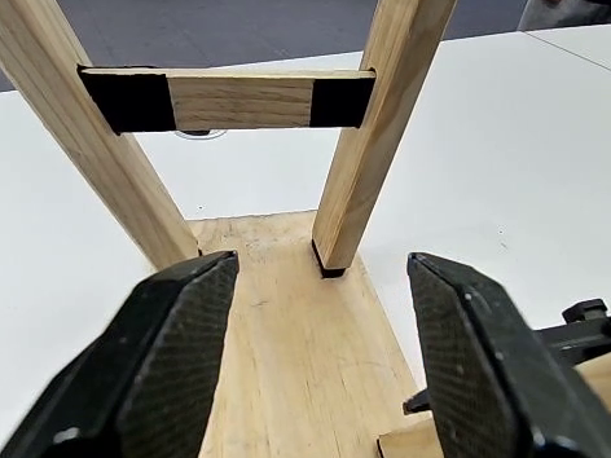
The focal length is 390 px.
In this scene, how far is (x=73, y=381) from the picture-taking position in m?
0.06

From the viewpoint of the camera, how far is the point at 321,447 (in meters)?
0.18

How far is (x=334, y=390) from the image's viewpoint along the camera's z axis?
203mm

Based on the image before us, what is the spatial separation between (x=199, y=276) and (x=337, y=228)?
0.16 m

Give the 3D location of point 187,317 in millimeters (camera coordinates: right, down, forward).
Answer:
(-21, 16, 72)

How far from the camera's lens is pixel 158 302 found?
7.0 cm

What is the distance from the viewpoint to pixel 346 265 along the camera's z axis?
0.856 feet

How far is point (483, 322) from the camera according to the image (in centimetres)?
6.3

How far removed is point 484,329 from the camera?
0.201 feet

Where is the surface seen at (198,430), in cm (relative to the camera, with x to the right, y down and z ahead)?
(-2.1, 3.9, 7.6)

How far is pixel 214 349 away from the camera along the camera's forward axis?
0.283ft

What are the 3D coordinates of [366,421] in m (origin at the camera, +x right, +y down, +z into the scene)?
(0.031, 0.097, 0.191)

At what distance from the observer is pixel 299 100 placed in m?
0.18
